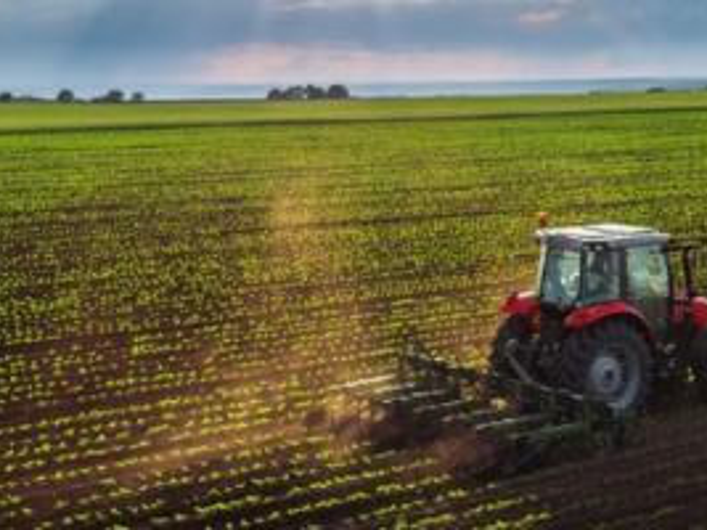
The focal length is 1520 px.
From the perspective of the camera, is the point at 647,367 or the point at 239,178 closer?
the point at 647,367

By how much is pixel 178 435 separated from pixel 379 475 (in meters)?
2.39

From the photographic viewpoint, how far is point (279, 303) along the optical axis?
21777 millimetres

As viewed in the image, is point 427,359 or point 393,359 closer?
point 427,359

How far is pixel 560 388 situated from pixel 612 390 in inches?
22.1

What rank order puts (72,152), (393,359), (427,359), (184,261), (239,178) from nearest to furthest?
(427,359), (393,359), (184,261), (239,178), (72,152)

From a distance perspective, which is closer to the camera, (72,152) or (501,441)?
(501,441)

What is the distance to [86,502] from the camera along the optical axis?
40.8 ft

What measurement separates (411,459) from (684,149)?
139 ft

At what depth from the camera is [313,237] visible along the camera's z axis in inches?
1178

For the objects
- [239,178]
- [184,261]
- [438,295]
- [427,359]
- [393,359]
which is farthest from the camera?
[239,178]

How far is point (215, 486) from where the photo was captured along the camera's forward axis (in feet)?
41.7

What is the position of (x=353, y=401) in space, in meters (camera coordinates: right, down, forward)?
(0.00, 1.29, 14.36)

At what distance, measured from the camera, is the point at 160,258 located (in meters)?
26.8

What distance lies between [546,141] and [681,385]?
46027 mm

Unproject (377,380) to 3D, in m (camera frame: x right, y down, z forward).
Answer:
(0.23, 1.10, 14.49)

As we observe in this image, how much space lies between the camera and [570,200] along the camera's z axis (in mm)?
35951

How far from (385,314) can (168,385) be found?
16.4ft

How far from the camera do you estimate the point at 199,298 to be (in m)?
22.3

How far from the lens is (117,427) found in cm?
1470

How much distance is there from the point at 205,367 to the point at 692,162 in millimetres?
32261

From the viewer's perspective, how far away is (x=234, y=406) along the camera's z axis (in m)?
15.4

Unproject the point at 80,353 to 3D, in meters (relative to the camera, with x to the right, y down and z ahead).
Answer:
(-3.24, 1.06, 18.27)
